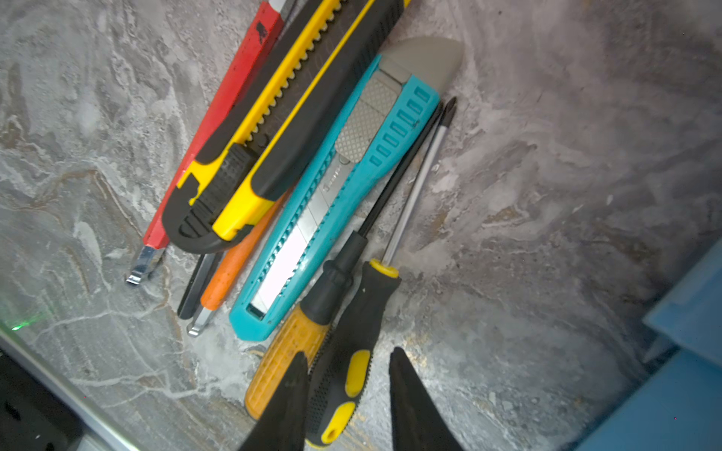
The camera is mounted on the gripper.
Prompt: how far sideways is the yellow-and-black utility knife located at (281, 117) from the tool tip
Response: 2.5 centimeters to the left.

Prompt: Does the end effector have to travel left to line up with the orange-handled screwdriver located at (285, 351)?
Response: Yes.

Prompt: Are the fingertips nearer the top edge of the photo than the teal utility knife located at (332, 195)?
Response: No.

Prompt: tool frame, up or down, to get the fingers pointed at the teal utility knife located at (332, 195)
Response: Up.

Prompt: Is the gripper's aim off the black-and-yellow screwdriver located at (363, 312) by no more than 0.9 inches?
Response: Yes.

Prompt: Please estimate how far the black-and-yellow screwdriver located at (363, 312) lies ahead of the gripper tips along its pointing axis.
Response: Roughly 2.0 centimeters.

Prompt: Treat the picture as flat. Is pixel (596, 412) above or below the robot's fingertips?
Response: Below.

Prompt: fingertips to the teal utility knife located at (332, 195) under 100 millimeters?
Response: Yes.

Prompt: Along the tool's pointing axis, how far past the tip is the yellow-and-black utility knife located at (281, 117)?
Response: Roughly 5.2 centimeters.

